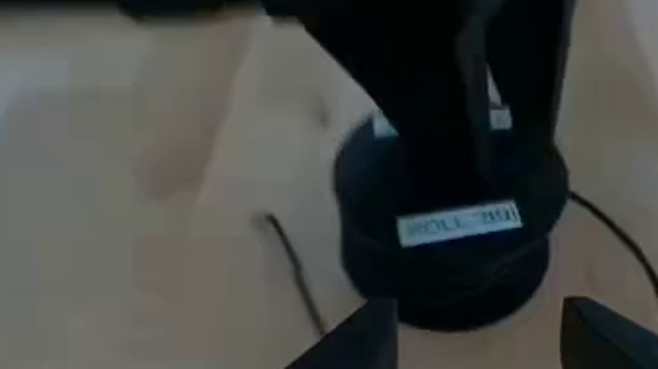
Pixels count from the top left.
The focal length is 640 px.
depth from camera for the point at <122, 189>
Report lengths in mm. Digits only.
236
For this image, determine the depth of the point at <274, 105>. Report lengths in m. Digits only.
0.260
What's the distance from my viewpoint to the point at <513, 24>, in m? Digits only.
0.204
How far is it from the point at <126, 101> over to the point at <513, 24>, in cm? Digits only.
15.5
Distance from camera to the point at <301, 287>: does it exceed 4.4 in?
yep
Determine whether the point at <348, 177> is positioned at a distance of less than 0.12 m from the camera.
nope
